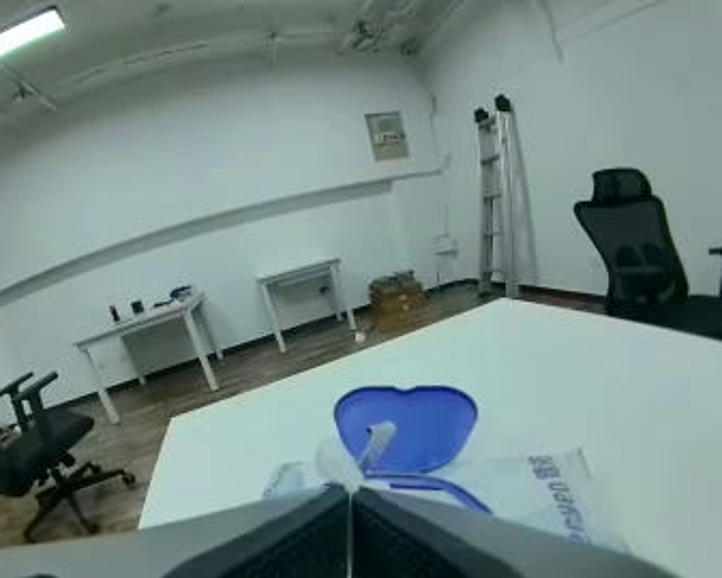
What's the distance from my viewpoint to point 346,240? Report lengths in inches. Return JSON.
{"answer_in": 138.6}
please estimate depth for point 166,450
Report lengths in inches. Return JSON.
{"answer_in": 11.8}
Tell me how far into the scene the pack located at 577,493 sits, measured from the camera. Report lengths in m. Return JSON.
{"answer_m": 0.137}
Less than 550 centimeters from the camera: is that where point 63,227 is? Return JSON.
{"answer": true}
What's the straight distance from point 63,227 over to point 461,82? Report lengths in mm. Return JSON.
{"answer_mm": 4205}
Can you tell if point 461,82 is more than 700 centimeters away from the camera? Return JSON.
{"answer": false}
